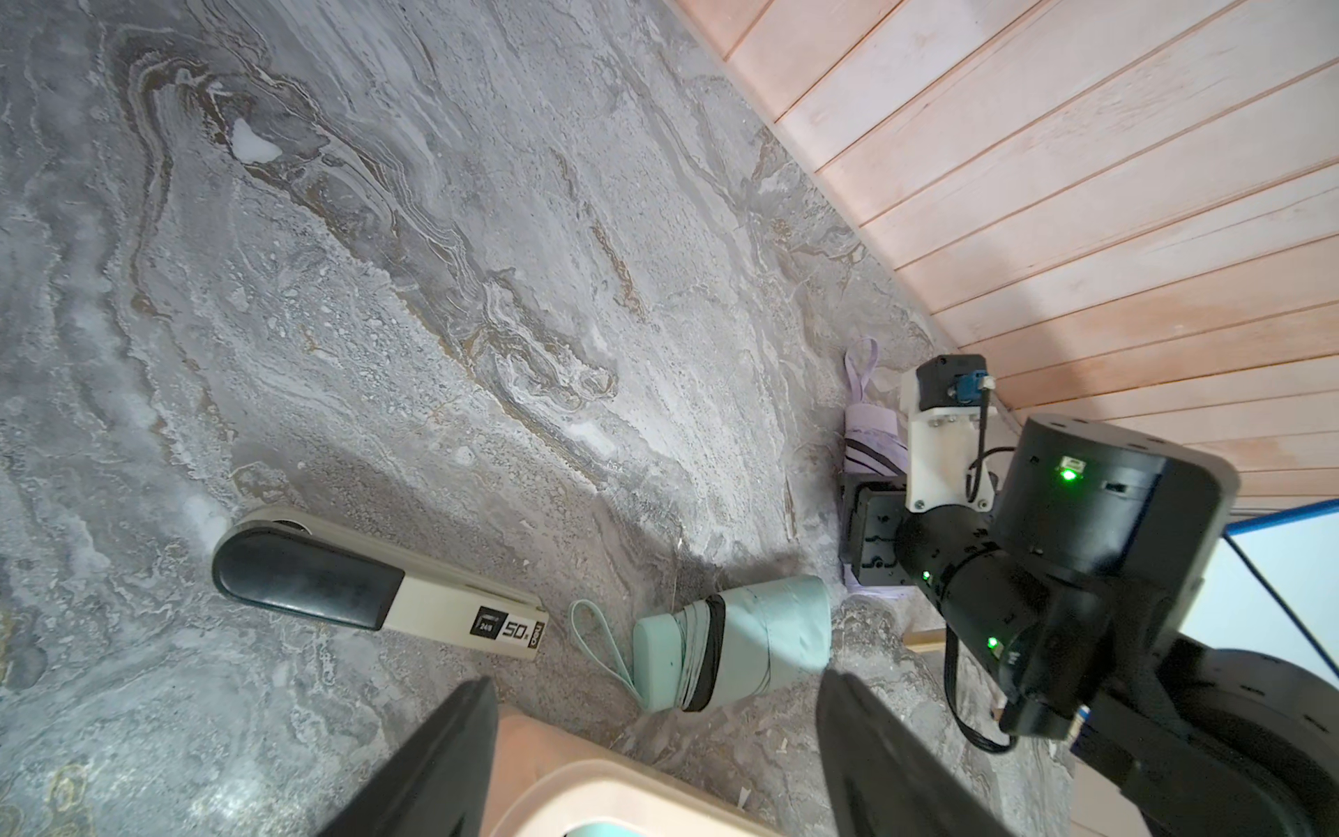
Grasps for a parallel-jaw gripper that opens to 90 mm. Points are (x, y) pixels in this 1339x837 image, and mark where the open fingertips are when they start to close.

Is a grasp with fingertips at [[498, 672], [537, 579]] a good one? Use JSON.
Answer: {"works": false, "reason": "off_balance"}

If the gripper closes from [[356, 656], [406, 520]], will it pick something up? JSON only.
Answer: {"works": true}

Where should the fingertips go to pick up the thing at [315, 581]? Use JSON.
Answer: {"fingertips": [[375, 648], [426, 538]]}

